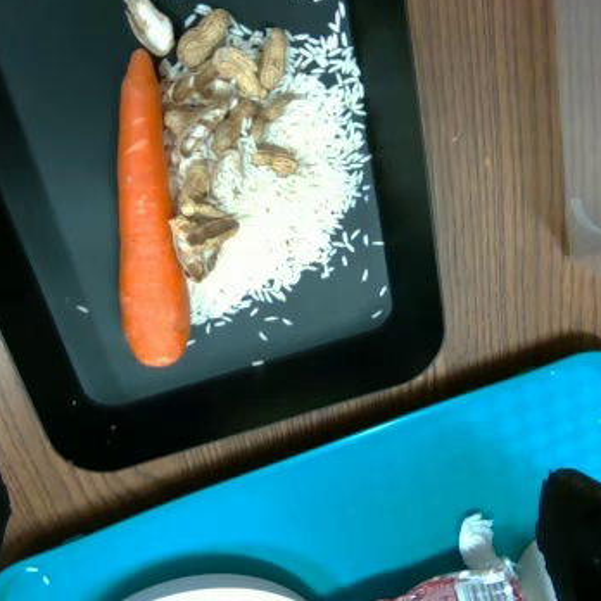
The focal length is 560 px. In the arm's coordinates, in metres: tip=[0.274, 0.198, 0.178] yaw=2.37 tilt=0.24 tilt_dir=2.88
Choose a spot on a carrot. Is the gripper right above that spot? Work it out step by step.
Carrot: at (152, 278)
Spot straight below the gripper: (194, 249)
Offset right in the image ≈ -0.019 m
Offset up in the image ≈ -0.012 m
Image right, in the arm's axes = (cos(yaw), sin(yaw)) = (cos(2.37), sin(2.37)) = (-0.717, 0.697)
Image up, in the arm's axes = (-sin(yaw), cos(yaw)) = (-0.697, -0.717)
Move = offset right · image right + offset up · image up = -0.019 · (-0.717, 0.697) + (-0.012) · (-0.697, -0.717) = (0.022, -0.005) m
Goal = tip + move = (0.274, 0.198) + (0.022, -0.005) = (0.296, 0.193) m
Length of the move = √(0.022² + (-0.005)²) = 0.023 m
Lined up (within 0.02 m)? 0.023 ≥ 0.02, so no
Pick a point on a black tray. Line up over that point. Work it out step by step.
Black tray: at (9, 128)
Spot straight below the gripper: (194, 249)
Offset right in the image ≈ -0.074 m
Offset up in the image ≈ 0.049 m
Image right, in the arm's axes = (cos(yaw), sin(yaw)) = (cos(2.37), sin(2.37)) = (-0.717, 0.697)
Image up, in the arm's axes = (-sin(yaw), cos(yaw)) = (-0.697, -0.717)
Move = offset right · image right + offset up · image up = -0.074 · (-0.717, 0.697) + 0.049 · (-0.697, -0.717) = (0.019, -0.087) m
Goal = tip + move = (0.274, 0.198) + (0.019, -0.087) = (0.293, 0.111) m
Length of the move = √(0.019² + (-0.087)²) = 0.089 m
Lined up before the move (within 0.02 m)? 0.089 ≥ 0.02, so no
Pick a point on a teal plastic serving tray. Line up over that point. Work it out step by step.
Teal plastic serving tray: at (335, 524)
Spot straight below the gripper: (194, 249)
Offset right in the image ≈ 0.081 m
Offset up in the image ≈ -0.186 m
Image right, in the arm's axes = (cos(yaw), sin(yaw)) = (cos(2.37), sin(2.37)) = (-0.717, 0.697)
Image up, in the arm's axes = (-sin(yaw), cos(yaw)) = (-0.697, -0.717)
Move = offset right · image right + offset up · image up = 0.081 · (-0.717, 0.697) + (-0.186) · (-0.697, -0.717) = (0.072, 0.190) m
Goal = tip + move = (0.274, 0.198) + (0.072, 0.190) = (0.346, 0.388) m
Length of the move = √(0.072² + 0.190²) = 0.203 m
Lined up before the move (within 0.02 m)? 0.203 ≥ 0.02, so no
